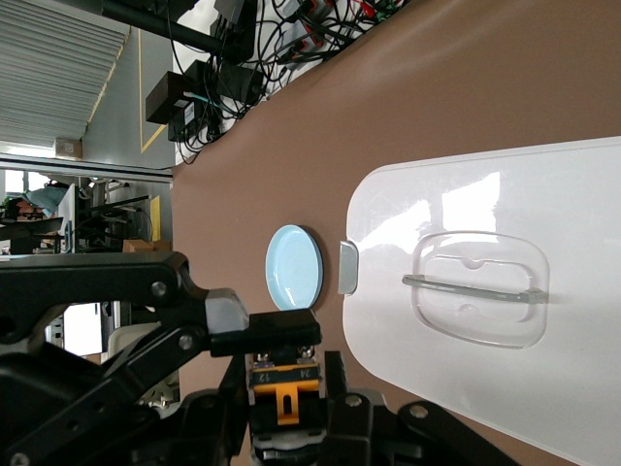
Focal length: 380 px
<question>Which of these two is further from the camera: the point at (538,227), the point at (270,381)?</question>
<answer>The point at (538,227), I'd say.</answer>
<question>what is distance of the point at (229,164) to the camera</question>
<answer>The camera is 40.3 inches from the point at (229,164).</answer>
<question>How far is the point at (399,79) from where the picture was taken?</question>
<answer>About 23.0 inches from the camera.</answer>
